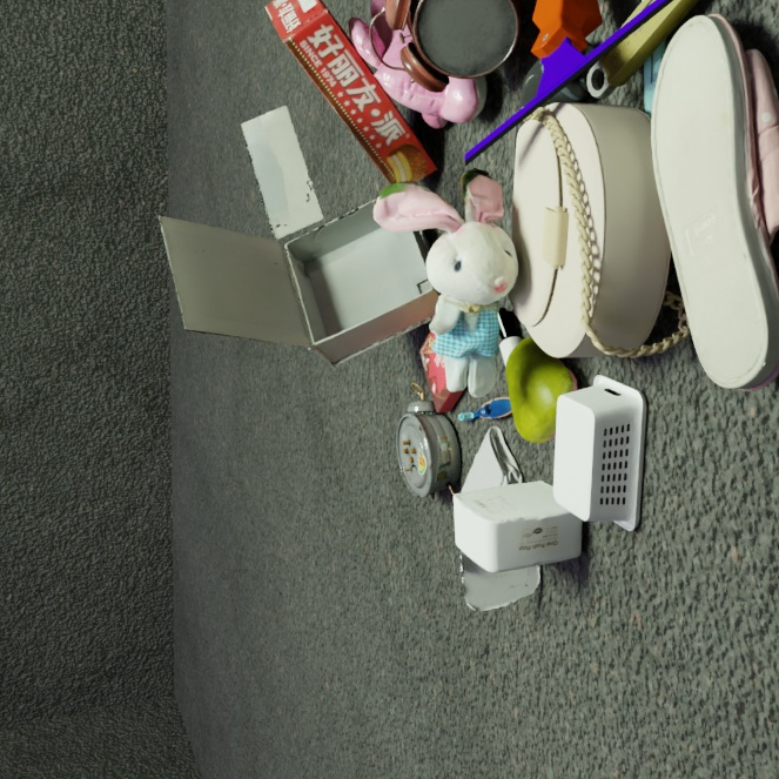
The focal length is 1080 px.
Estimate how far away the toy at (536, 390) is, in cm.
104.8
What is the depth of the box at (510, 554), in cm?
107.0
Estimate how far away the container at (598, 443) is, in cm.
96.4
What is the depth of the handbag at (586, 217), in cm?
91.5
